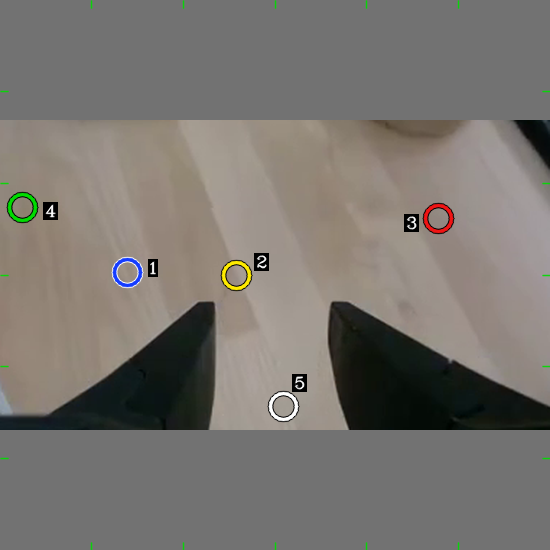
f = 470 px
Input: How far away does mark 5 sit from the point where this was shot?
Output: Around 26 centimetres
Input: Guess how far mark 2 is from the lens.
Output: Around 28 centimetres
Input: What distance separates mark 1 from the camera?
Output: Around 26 centimetres
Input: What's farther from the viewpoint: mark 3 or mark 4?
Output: Mark 3
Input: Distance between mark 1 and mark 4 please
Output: Around 7 centimetres
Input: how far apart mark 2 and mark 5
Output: Around 8 centimetres
